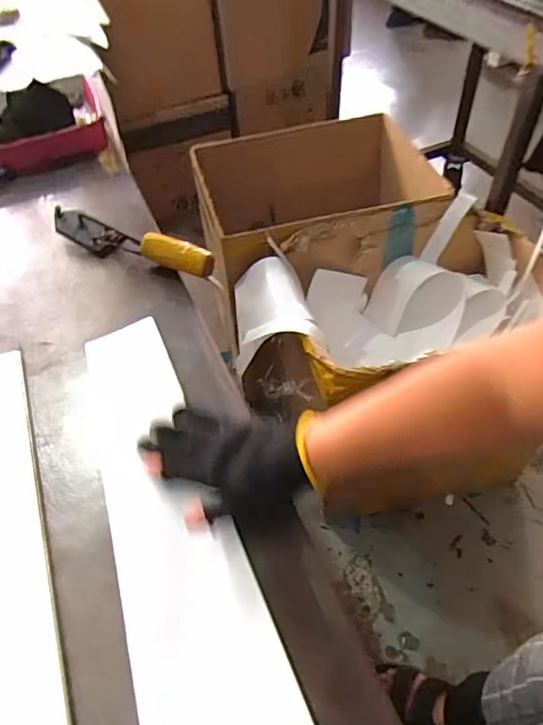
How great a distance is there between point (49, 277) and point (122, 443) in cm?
32.4

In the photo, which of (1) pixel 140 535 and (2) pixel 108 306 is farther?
(2) pixel 108 306

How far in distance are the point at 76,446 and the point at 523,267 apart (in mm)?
999

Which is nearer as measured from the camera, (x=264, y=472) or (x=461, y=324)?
(x=264, y=472)

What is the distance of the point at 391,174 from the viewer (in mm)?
1479

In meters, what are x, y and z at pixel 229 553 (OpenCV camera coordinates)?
(-0.036, 0.166, 0.432)

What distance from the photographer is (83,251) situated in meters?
0.74

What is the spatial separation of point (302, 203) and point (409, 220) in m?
0.45

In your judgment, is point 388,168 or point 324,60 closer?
point 388,168

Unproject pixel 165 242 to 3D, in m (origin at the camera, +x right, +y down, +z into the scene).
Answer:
(-0.141, -0.158, 0.690)

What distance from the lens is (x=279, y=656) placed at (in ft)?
1.28

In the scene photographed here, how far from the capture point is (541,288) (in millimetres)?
1084

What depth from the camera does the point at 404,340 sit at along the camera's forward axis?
122.0 centimetres

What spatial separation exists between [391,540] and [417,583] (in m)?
0.11

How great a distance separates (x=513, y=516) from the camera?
1215mm

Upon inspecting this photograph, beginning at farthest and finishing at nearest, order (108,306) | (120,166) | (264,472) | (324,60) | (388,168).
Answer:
(324,60), (388,168), (120,166), (108,306), (264,472)

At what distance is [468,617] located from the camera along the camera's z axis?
108.7 centimetres

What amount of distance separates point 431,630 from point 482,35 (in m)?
1.29

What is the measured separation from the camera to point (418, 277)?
116.3 centimetres

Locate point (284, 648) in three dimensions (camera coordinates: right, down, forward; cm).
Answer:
(1.0, 23.0, 39.6)

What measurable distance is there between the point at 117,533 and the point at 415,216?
0.96 metres

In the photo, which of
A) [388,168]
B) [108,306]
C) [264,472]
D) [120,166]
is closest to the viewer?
[264,472]

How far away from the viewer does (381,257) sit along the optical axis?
1.17 m
